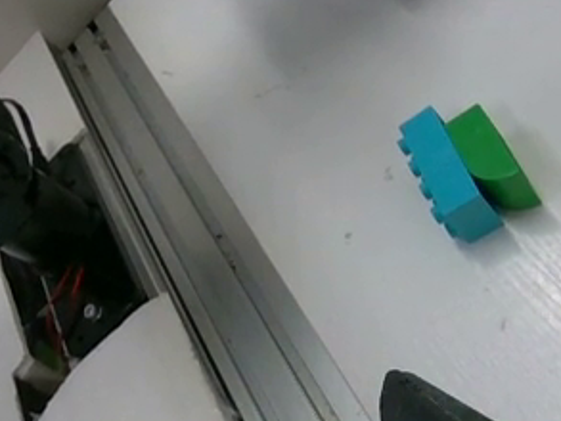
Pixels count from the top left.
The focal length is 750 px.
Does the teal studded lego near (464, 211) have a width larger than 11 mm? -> Yes.
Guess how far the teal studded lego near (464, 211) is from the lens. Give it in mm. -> About 346 mm.
